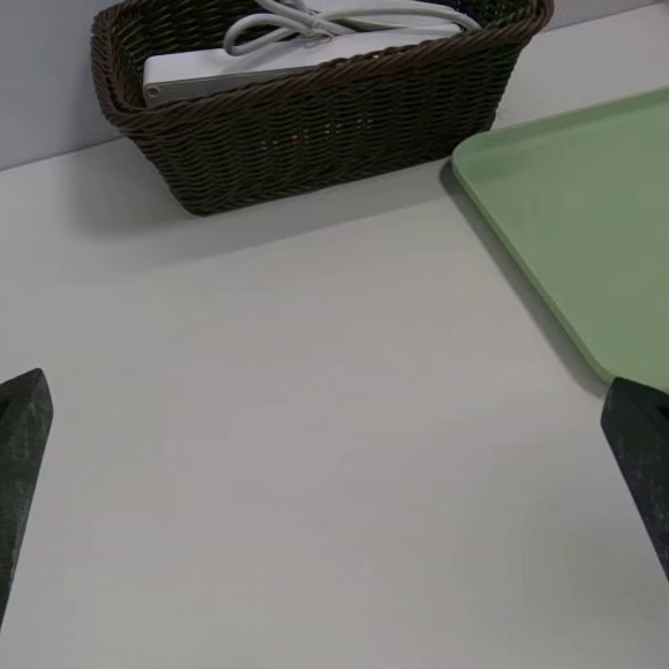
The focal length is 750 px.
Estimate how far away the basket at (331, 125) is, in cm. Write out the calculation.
True size ≈ 26.5 cm
Opposite edges: (100, 107), (496, 107)
Size in the image = 496 - 100 = 396 px
Depth = focal length × true size / size in the image = 750 × 26.5 / 396 = 50.2 cm
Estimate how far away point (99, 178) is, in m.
0.609
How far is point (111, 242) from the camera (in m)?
0.541
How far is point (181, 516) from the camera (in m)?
0.367
